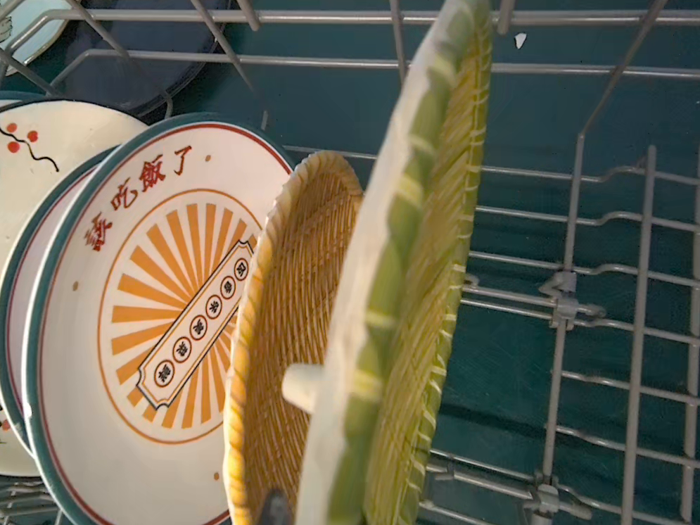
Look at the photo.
in the picture how much farther away the spot at pixel <151, 435> is than the spot at pixel <84, 518>
=> about 0.044 metres
Range to the spot at pixel <45, 133>?
=> about 0.231 metres
Compute the depth of the spot at pixel <190, 319> in camera coordinates.
=> about 0.238 metres
Depth of the spot at pixel <10, 393> from the viewer?
=> about 0.186 metres
Distance of the spot at pixel <191, 171> from the lens?
=> about 0.225 metres
The spot at pixel <10, 393> to the spot at pixel <45, 133>, how far?
=> about 0.126 metres
Find the depth of the spot at pixel <174, 233>.
=> about 0.225 metres
